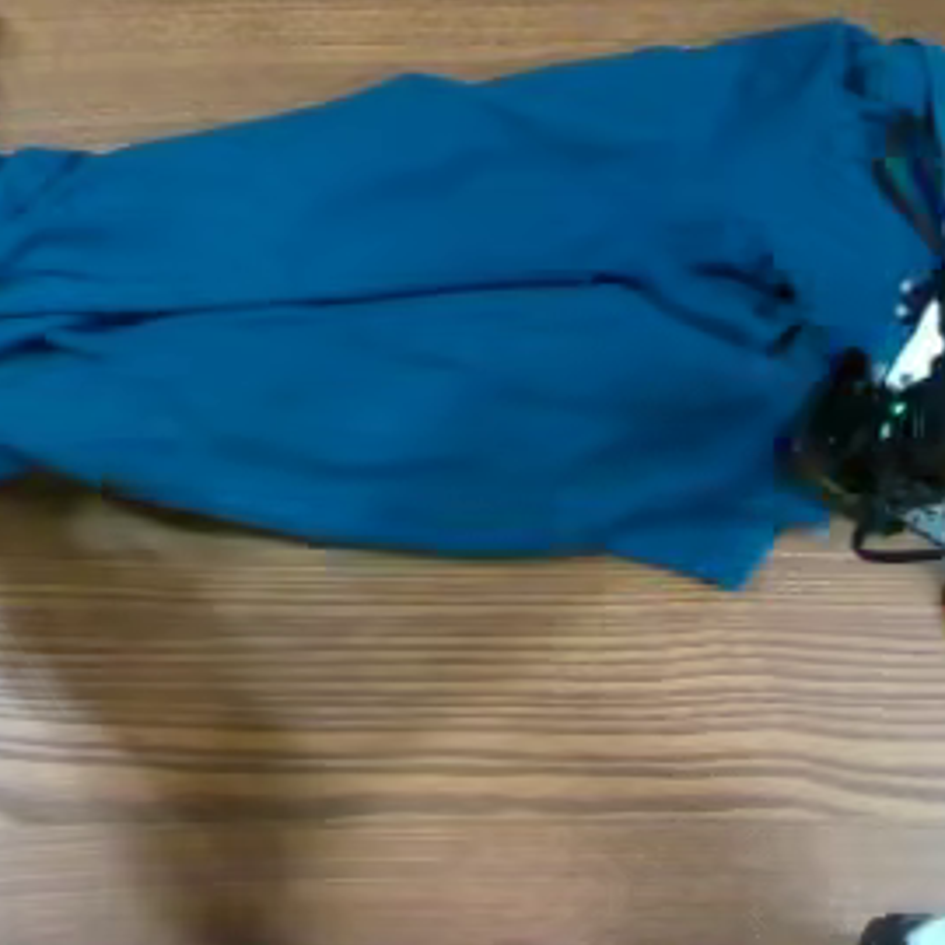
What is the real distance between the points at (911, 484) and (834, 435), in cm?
4.8
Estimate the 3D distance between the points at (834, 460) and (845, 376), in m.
0.043
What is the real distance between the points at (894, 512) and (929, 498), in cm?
2.8
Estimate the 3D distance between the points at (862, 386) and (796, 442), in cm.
4.6
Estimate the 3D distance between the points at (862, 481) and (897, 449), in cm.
4.0
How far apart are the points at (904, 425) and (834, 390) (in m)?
0.052
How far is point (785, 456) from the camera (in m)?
0.800
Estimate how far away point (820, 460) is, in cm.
78.3
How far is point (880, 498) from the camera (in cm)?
78.6
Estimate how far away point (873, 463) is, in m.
0.772
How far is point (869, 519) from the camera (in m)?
0.806
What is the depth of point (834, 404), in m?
0.789
